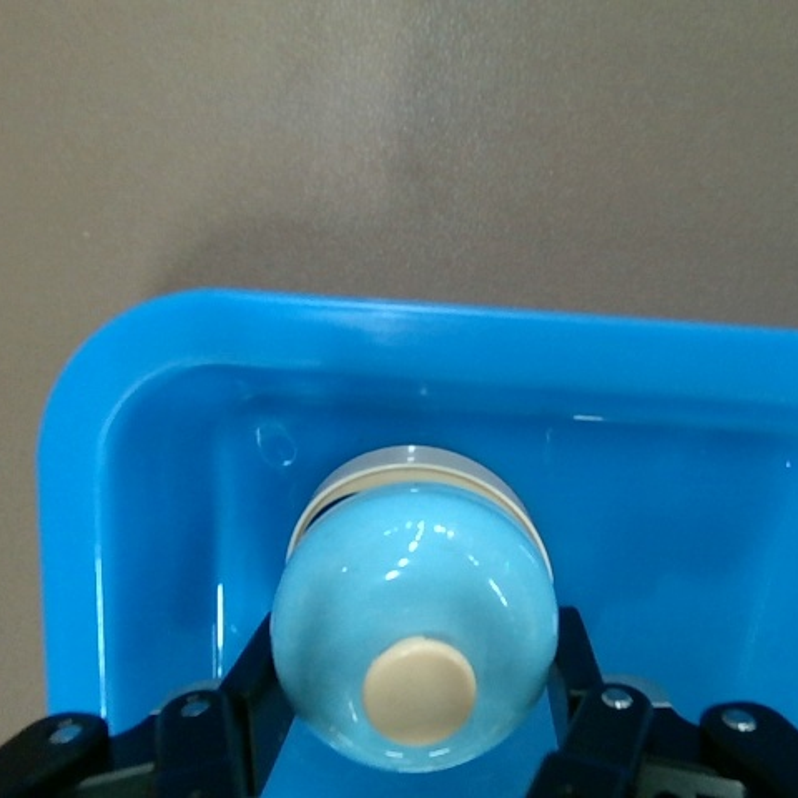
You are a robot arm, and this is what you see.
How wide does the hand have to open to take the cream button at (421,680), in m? roughly 0.02 m
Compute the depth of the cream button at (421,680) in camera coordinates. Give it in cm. roughly 11 cm
